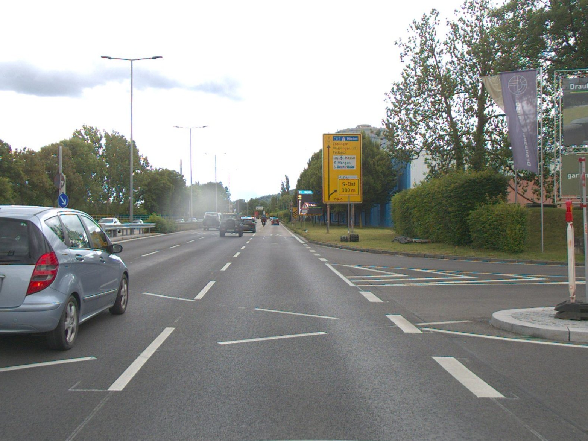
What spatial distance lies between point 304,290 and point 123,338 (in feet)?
18.6

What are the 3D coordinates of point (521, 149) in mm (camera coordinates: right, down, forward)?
(8871, -2618, 23773)

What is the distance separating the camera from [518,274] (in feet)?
58.4

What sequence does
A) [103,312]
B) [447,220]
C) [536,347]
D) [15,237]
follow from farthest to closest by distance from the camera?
[447,220], [103,312], [536,347], [15,237]

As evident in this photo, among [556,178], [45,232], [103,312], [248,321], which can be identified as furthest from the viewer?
[556,178]

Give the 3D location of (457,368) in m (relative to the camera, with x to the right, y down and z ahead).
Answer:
(1.76, 1.52, 6.56)

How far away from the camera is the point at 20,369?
6.12 metres

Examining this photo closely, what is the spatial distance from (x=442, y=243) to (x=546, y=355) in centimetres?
2256

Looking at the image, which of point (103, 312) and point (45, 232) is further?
point (103, 312)

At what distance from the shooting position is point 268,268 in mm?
18445

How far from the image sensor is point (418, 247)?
27.3m

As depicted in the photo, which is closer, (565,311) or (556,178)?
(565,311)

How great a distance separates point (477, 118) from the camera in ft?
140

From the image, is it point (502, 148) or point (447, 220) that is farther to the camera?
point (502, 148)

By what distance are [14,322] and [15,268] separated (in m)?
0.48

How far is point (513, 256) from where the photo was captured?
2254cm

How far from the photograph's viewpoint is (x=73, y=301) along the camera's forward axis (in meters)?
6.74

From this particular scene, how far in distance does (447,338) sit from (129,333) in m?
4.24

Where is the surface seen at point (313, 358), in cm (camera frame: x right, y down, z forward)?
(23, 150, 693)

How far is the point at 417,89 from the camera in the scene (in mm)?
41649

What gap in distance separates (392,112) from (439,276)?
98.6ft

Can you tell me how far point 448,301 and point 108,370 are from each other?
23.7 feet

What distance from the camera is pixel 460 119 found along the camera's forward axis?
45288 millimetres
